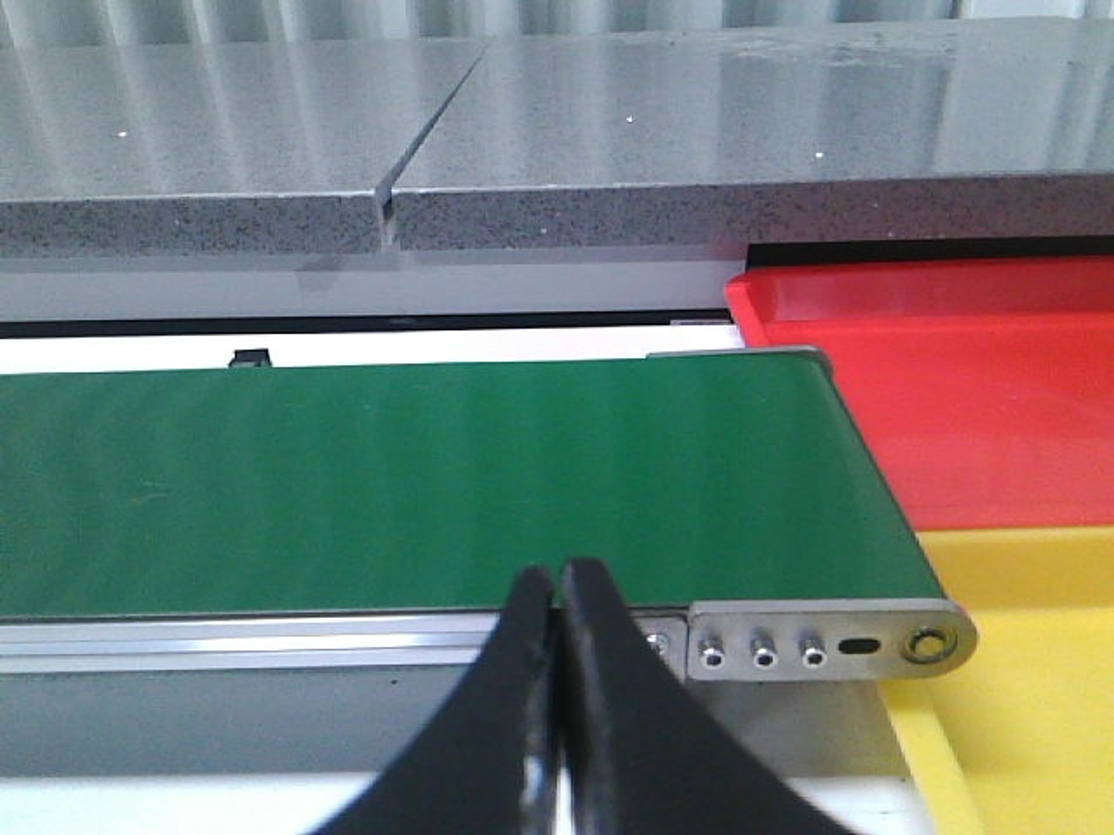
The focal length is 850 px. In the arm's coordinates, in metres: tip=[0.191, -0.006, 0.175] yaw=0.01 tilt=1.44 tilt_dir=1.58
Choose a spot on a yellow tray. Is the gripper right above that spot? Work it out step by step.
Yellow tray: pixel (1006, 738)
Spot straight below the gripper: below the picture
Gap right in the picture ≈ 0.142 m
Gap up in the picture ≈ 0.112 m
Picture right, in the arm's axes = (cos(yaw), sin(yaw)) = (cos(0.01), sin(0.01)) = (1.000, 0.010)
Picture up, in the arm's axes = (-sin(yaw), cos(yaw)) = (-0.010, 1.000)
Move = gap right × picture right + gap up × picture up = 0.142 × (1.000, 0.010) + 0.112 × (-0.010, 1.000) = (0.141, 0.113) m
Target = tip + move = (0.191, -0.006) + (0.141, 0.113) = (0.332, 0.107) m
Distance to move = √(0.141² + 0.113²) = 0.181 m
Lined up (within 0.02 m)? 0.181 ≥ 0.02, so no
